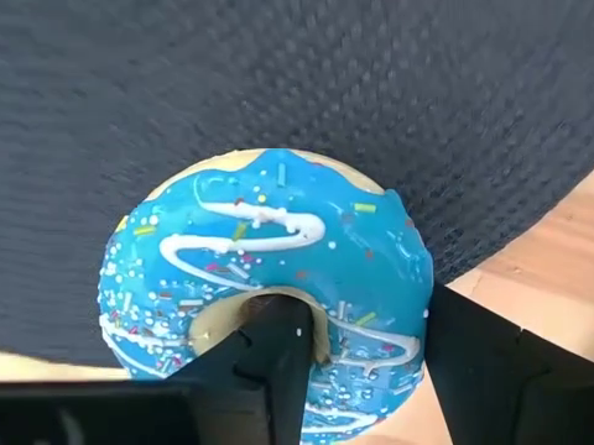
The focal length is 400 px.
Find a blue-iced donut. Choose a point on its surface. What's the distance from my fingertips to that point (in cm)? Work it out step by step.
Where the fingertips would meet: at (365, 292), depth ~ 10.9 cm
Blue-iced donut: at (264, 272), depth ~ 8.0 cm
Ahead = object depth - fingertip depth = 8.0 - 10.9 = -2.9 cm
Right of the fingertips ~ -2.3 cm
Down from the fingertips ~ -0.9 cm
Straight-line distance = sqrt(ahead**2 + right**2 + down**2) = sqrt((-2.9)**2 + (-2.3)**2 + (-0.9)**2) = 3.8 cm
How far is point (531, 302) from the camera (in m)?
0.122
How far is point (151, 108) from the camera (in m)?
0.093
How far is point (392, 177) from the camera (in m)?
0.100
